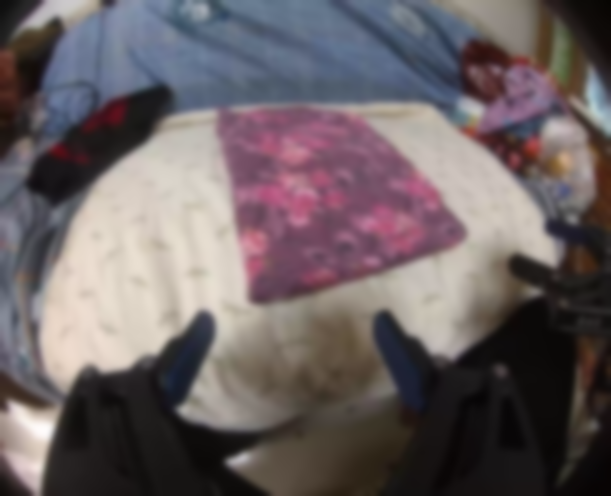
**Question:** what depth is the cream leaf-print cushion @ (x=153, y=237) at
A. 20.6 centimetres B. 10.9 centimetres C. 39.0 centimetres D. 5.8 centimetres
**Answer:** A

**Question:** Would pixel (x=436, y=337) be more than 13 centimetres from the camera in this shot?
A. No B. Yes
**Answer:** B

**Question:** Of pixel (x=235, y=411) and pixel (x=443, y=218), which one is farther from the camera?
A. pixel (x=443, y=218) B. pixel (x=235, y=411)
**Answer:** A

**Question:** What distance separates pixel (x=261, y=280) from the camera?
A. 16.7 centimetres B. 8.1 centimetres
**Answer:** A

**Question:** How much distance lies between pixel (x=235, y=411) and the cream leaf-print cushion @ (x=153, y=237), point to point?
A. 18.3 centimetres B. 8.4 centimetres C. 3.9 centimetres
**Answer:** A

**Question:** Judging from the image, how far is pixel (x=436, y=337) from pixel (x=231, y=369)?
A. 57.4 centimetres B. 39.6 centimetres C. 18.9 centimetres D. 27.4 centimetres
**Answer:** C

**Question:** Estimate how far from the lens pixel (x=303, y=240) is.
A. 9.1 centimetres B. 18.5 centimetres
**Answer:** B

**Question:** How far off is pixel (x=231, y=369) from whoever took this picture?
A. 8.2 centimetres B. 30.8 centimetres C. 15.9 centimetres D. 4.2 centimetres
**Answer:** C

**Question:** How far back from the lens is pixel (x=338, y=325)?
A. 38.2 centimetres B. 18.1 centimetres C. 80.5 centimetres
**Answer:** B

